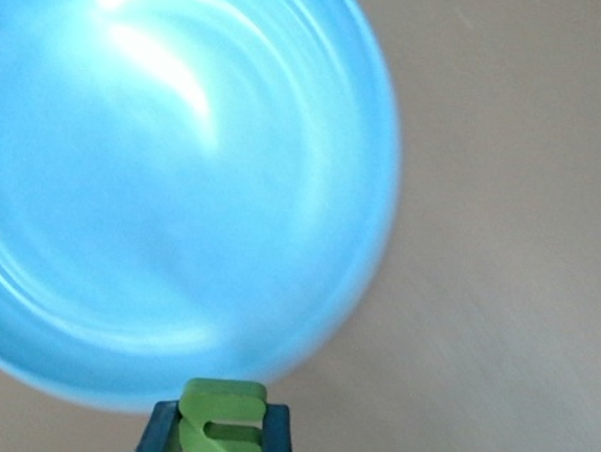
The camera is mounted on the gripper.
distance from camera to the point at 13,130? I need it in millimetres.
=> Approximately 215 millimetres.
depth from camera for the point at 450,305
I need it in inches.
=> 9.6 inches from the camera.
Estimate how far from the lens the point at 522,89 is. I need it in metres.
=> Its depth is about 0.233 metres.
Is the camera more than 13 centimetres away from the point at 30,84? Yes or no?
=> Yes.
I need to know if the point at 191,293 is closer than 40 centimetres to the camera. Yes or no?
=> Yes.
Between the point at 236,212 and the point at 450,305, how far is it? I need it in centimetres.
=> 10.2 centimetres
